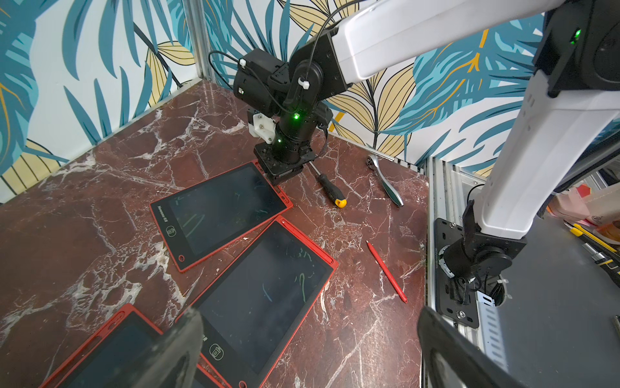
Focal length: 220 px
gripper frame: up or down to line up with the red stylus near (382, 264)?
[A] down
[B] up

[A] down

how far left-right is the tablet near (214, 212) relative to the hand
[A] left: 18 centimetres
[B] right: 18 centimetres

[A] left: 18 centimetres

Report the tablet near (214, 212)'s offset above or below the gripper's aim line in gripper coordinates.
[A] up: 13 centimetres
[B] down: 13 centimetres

[B] down: 13 centimetres

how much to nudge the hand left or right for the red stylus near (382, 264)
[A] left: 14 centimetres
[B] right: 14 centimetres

[B] right: 14 centimetres

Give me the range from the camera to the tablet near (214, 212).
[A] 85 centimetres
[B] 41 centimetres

[B] 41 centimetres

